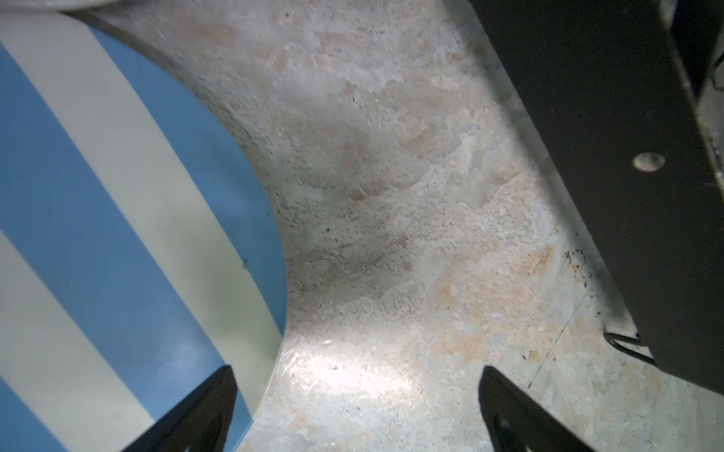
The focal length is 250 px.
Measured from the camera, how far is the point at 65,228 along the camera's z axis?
10.0cm

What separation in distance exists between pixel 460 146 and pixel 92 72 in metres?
0.169

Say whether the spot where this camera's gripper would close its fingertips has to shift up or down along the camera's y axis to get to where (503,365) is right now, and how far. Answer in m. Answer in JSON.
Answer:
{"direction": "down", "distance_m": 0.028}

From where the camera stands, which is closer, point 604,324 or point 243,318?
point 243,318

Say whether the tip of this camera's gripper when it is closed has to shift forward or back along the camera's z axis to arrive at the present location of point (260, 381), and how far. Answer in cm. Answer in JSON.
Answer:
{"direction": "forward", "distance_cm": 2.6}

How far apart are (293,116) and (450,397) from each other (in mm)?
171

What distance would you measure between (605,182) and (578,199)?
17 millimetres

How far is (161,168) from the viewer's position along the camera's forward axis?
0.109 meters

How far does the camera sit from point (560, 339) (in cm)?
17.4

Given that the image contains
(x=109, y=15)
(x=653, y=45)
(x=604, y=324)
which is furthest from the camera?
(x=604, y=324)

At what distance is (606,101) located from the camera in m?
0.099

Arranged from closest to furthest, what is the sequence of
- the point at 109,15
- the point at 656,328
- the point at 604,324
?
the point at 109,15 < the point at 656,328 < the point at 604,324

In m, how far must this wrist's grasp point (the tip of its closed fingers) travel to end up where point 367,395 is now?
0.055

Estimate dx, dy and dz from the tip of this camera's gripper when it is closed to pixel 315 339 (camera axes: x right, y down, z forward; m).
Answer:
(-0.020, 0.001, 0.035)

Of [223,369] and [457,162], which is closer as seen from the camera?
[223,369]

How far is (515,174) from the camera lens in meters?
0.157

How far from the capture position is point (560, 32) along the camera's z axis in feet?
0.319

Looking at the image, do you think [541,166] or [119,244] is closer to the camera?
[119,244]

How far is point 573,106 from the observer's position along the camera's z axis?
4.30 inches

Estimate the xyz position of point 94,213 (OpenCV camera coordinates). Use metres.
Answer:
(-0.106, -0.007, 0.102)

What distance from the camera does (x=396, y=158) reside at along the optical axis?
136 mm

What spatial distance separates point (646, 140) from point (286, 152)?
147 mm

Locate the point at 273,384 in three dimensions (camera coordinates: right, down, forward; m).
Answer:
(-0.041, 0.071, 0.126)

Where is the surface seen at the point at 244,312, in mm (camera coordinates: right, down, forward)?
(-53, 36, 120)

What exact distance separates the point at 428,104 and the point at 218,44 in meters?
0.105

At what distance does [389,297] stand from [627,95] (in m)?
0.124

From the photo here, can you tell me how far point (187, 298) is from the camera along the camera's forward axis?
0.114 metres
